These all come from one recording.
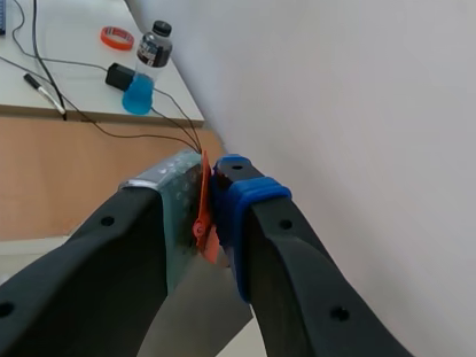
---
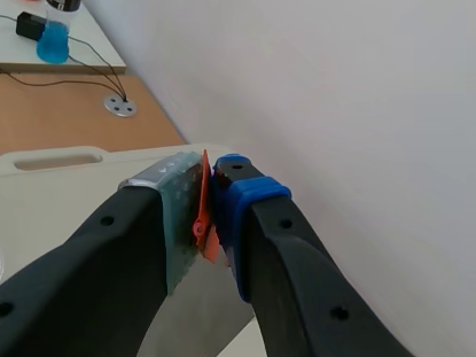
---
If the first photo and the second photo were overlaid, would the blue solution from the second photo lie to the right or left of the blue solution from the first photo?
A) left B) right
A
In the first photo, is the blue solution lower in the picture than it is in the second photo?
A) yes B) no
A
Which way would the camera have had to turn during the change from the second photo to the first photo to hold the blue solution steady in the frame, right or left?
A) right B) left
A
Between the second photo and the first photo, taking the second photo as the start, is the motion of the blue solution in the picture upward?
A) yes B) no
B
